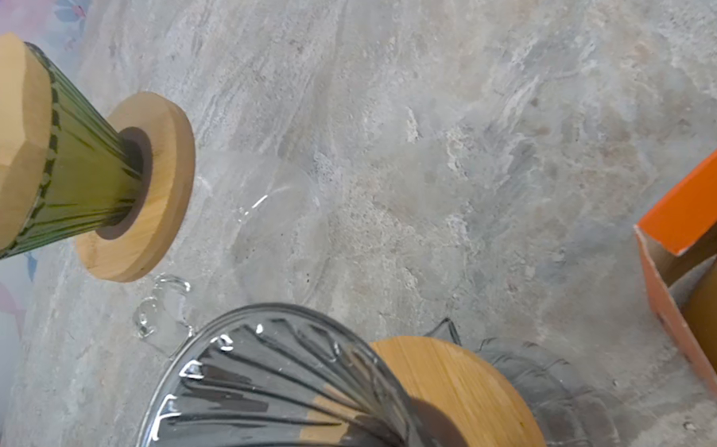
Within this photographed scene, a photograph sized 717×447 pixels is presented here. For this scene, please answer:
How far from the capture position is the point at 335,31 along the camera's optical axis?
418 mm

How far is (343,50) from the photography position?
0.408 m

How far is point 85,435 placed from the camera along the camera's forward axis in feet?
1.635

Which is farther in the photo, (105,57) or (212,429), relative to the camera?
(105,57)

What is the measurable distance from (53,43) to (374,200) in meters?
0.615

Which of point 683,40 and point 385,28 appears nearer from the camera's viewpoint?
point 683,40

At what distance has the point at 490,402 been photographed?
160mm

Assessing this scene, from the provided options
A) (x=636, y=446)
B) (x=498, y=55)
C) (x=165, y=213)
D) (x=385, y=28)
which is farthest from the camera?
(x=385, y=28)

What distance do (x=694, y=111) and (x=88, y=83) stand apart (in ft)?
2.109

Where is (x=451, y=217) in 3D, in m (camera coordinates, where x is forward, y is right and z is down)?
(0.315, 0.055, -0.002)

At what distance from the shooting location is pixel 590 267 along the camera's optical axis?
0.257m

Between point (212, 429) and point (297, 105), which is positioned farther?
point (297, 105)

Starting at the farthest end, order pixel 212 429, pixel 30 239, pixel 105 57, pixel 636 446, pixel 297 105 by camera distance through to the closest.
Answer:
pixel 105 57, pixel 297 105, pixel 30 239, pixel 636 446, pixel 212 429

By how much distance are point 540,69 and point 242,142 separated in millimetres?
250

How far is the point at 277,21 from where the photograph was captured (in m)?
0.468

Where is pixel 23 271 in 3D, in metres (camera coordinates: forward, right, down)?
(0.705, -0.422, 0.061)

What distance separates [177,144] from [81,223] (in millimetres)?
58

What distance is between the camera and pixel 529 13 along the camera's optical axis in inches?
12.50

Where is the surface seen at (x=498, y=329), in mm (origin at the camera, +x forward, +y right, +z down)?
(278, 75, 54)

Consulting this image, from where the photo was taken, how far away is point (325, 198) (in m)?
0.382

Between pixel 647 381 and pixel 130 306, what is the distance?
43.6cm

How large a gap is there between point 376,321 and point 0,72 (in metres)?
0.217

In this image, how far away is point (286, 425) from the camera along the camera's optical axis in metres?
0.171
